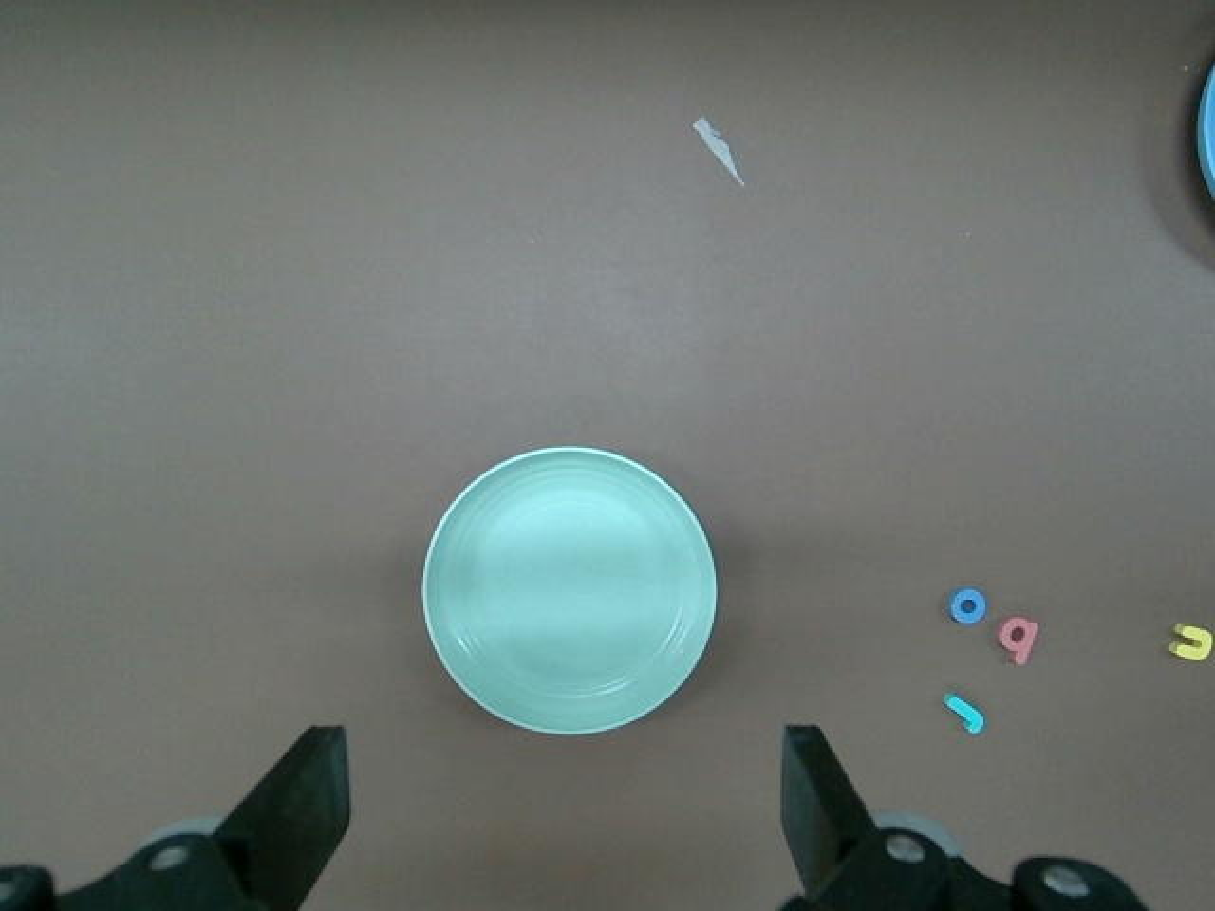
Can you estimate how wide the green plate @ x=572, y=579 actually is?

19.6 centimetres.

